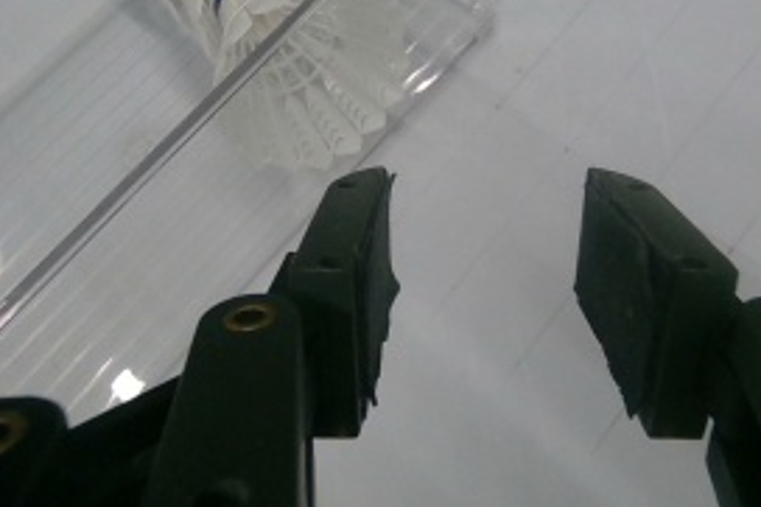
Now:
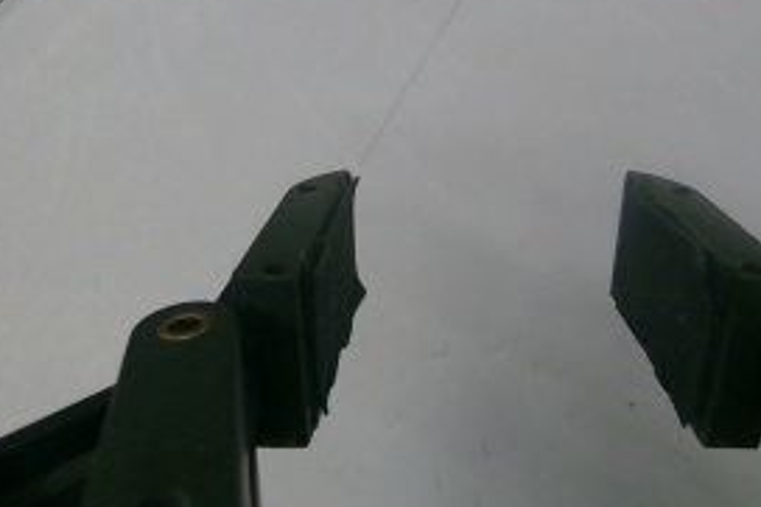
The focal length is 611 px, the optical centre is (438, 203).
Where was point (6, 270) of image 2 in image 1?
out of view
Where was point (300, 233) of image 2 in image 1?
on the gripper
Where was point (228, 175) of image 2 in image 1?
out of view
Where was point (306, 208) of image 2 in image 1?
on the gripper
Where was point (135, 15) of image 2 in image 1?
[462, 450]
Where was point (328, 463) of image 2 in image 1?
out of view
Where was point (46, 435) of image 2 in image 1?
on the gripper
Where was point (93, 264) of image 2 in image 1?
out of view
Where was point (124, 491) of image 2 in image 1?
on the gripper
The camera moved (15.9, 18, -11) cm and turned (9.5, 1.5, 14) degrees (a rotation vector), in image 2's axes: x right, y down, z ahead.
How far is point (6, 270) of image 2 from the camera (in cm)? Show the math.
Same point in image 1: out of view, so can't triangulate
Depth: about 21.3 cm
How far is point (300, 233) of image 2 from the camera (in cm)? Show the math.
Same point in image 1: it moves with the camera, so can't triangulate
Depth: about 8.2 cm
